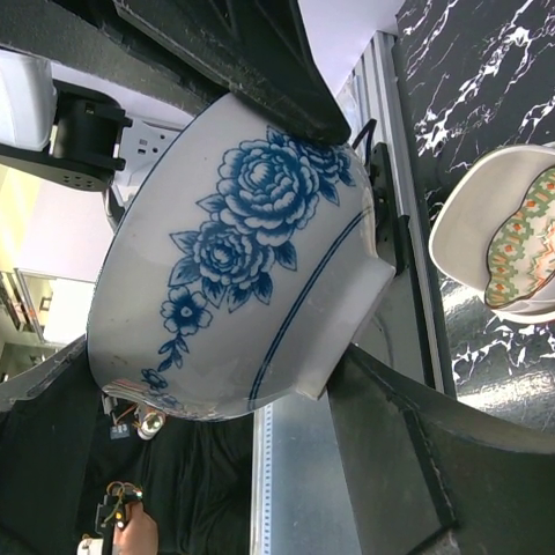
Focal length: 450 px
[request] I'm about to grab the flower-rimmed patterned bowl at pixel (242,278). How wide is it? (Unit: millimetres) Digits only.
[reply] 66
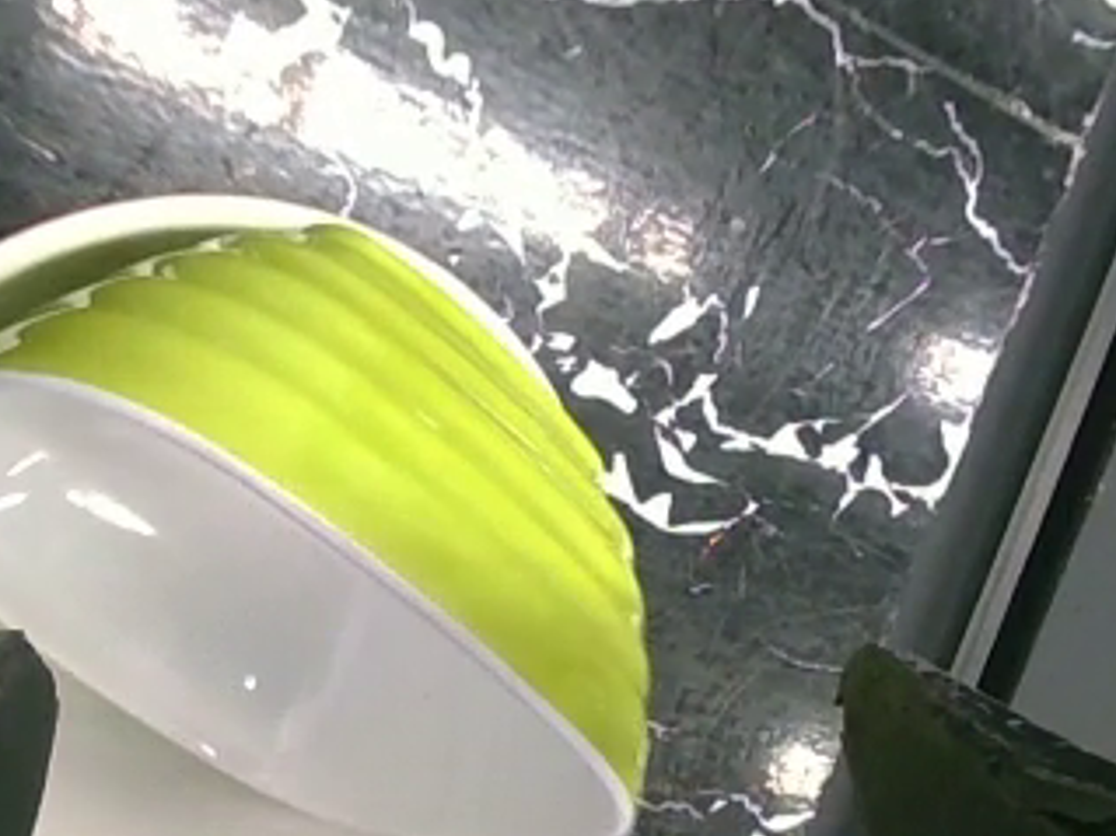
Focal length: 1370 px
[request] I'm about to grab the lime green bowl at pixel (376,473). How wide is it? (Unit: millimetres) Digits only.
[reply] 88
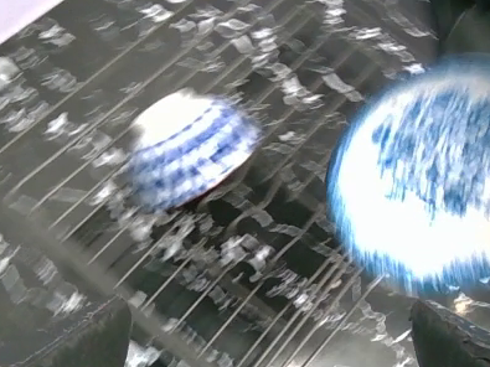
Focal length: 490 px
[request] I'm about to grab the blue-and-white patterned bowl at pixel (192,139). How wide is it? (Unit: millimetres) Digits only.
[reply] 100
